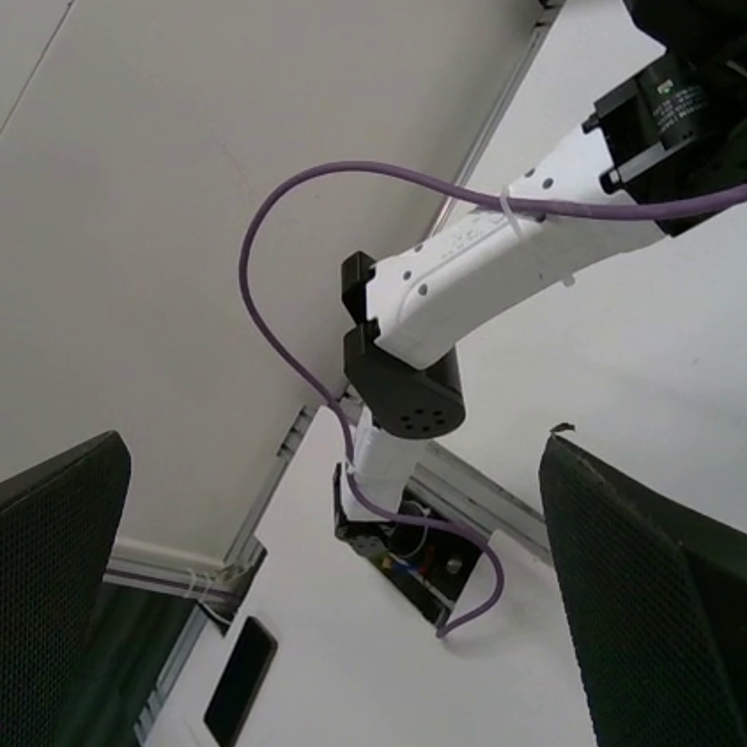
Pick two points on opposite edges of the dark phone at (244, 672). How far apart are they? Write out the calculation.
True size ≈ 16.9 cm
Opposite edges: (215, 740), (265, 626)
Size in the image = sqrt((265 - 215)^2 + (740 - 626)^2) = 124 px
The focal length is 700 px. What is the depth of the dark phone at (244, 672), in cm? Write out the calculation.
Distance = focal length * true size / size in the image = 700 * 16.9 / 124 = 95.4 cm
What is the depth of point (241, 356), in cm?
100.7
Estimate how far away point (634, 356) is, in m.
0.703
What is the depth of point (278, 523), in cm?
103.8
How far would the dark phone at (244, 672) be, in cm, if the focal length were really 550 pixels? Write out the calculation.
Distance = focal length * true size / size in the image = 550 * 16.9 / 124 = 75.0 cm
